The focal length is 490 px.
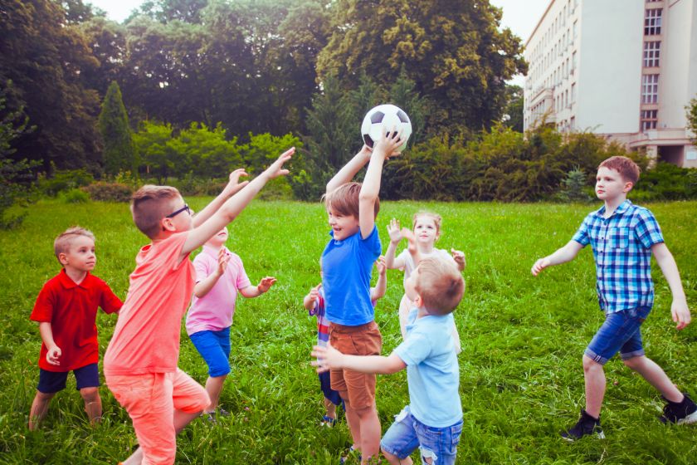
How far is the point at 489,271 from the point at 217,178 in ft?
73.1

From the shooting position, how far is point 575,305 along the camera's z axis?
6598mm

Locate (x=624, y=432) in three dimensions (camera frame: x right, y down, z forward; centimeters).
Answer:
(209, 151, 374)

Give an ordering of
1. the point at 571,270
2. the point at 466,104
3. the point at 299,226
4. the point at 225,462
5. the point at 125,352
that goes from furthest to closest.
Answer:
the point at 466,104 → the point at 299,226 → the point at 571,270 → the point at 225,462 → the point at 125,352

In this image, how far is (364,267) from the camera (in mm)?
3168

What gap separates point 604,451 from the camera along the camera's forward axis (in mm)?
3506

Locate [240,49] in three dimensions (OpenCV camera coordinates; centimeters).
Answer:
(-946, -1598, 4309)

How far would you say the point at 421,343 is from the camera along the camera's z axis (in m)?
2.48

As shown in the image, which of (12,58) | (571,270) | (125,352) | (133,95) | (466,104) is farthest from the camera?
(133,95)

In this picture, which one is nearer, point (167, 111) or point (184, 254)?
point (184, 254)

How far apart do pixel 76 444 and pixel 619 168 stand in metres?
4.43

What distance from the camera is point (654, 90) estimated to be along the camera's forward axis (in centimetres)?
4194

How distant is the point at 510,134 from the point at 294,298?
17.9 metres

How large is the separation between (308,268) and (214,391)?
4945 millimetres

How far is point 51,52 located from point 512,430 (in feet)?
108

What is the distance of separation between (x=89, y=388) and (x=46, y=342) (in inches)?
19.8

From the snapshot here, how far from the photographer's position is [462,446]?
11.8ft

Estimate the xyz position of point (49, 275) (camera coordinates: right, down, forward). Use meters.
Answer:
(-5.21, 0.74, 8.59)

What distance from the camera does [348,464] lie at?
313cm

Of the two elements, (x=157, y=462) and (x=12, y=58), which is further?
(x=12, y=58)

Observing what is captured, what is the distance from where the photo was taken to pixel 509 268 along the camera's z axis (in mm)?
8289

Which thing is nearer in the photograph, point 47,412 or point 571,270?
point 47,412

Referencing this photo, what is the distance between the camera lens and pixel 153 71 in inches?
1700
